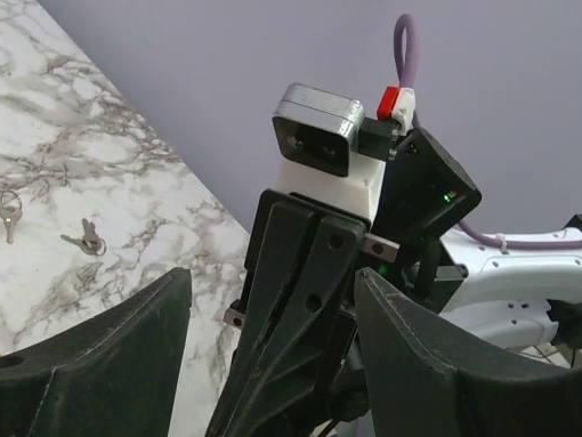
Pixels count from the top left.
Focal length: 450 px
As far as I can tell, the spot at (203,215) is 69.6 centimeters from the camera.
In camera coordinates, the spot at (154,200) has a depth of 62.4 centimeters.
The spot at (10,29) appears at a camera distance of 61.2 centimeters.
